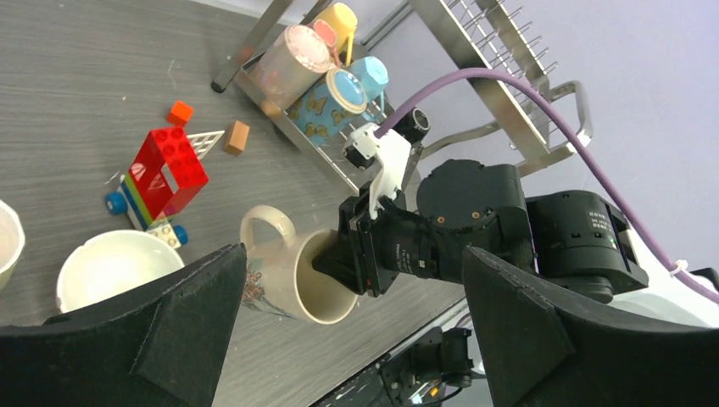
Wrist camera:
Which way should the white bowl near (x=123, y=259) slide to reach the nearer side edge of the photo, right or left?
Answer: left
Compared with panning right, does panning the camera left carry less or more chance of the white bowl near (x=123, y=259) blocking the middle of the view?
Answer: more
